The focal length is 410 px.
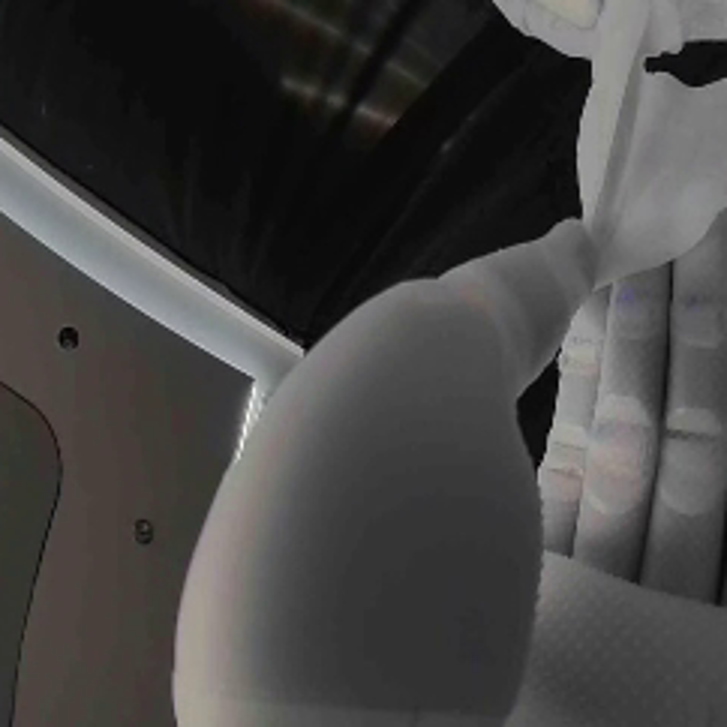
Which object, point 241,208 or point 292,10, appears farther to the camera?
point 241,208

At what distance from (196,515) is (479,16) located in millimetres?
1350

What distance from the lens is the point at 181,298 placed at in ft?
4.57

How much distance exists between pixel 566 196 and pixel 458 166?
45.1cm

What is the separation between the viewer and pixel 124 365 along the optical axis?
120.1 centimetres

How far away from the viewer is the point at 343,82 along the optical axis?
107.4 cm

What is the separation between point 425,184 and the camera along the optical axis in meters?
1.21

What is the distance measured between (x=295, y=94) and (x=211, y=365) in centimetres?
71.6

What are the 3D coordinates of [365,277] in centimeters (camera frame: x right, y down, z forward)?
(0.1, -23.0, 139.2)

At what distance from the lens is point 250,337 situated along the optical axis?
1471mm

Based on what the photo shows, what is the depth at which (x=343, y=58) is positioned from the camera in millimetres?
1034

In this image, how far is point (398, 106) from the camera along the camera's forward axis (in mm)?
1099

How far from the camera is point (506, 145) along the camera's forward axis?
961 mm

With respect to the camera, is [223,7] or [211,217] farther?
[211,217]

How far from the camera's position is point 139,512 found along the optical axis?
3.532 feet

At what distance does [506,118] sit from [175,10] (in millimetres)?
960

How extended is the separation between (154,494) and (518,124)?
1271mm

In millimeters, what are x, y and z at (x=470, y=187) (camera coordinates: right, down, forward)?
(277, -388, 1058)

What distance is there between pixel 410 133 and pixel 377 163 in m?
0.13

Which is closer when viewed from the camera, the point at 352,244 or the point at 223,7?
the point at 223,7

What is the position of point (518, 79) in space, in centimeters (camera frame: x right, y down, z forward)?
(38.1, -62.2, 95.0)
